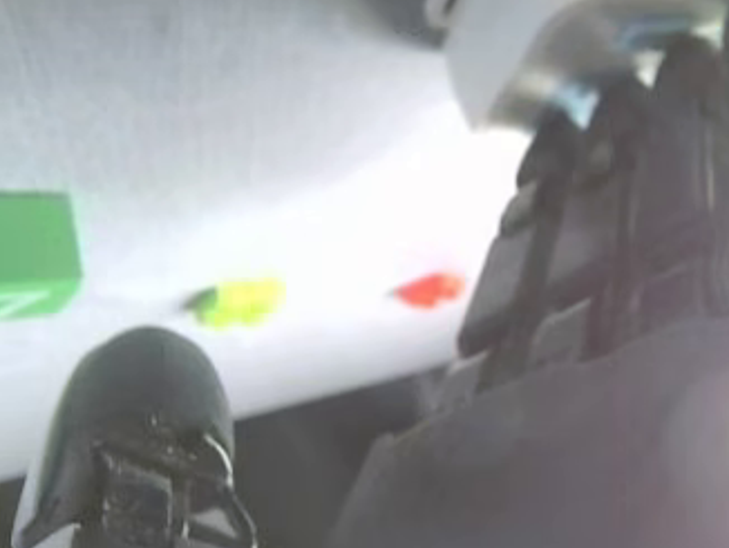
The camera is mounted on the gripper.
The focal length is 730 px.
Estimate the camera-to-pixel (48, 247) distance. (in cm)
26.0
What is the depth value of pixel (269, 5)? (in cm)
20.4
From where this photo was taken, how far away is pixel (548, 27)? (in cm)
17.4
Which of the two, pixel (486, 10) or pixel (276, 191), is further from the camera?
pixel (276, 191)
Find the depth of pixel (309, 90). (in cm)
24.9
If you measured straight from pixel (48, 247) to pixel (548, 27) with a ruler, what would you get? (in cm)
17.5
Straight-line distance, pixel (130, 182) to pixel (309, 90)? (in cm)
7.5
